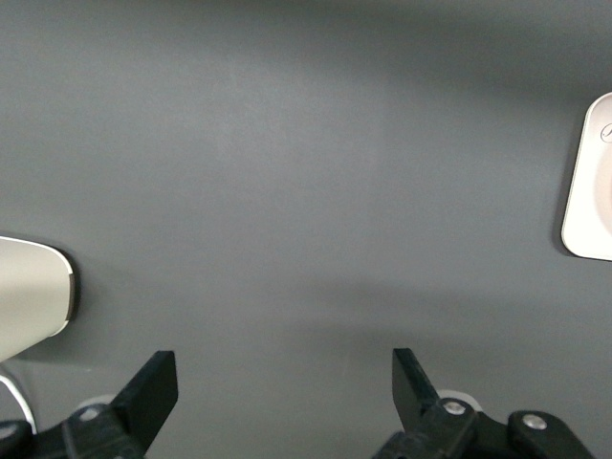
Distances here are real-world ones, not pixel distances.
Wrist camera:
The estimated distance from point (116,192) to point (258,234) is 20.9 cm.
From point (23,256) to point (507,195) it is 64.3 cm.
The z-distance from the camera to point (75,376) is 55.4 cm.
